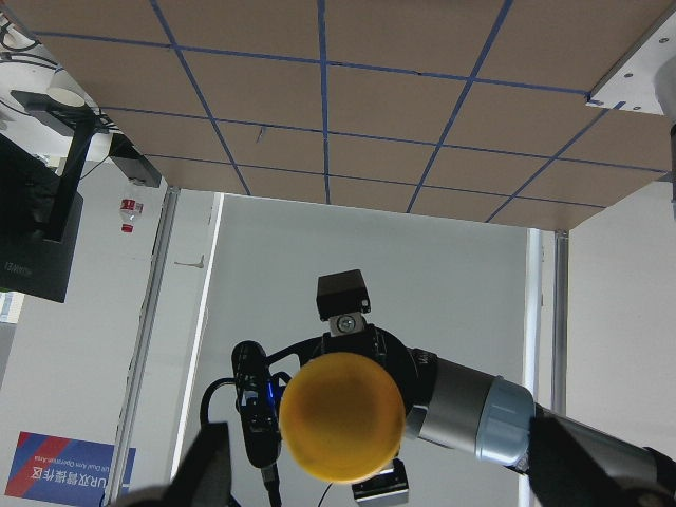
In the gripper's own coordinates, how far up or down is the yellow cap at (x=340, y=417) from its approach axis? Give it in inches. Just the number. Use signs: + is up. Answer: -1.1
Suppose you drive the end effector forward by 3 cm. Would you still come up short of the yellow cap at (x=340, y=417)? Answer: Yep
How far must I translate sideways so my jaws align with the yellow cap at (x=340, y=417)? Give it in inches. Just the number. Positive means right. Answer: -0.5
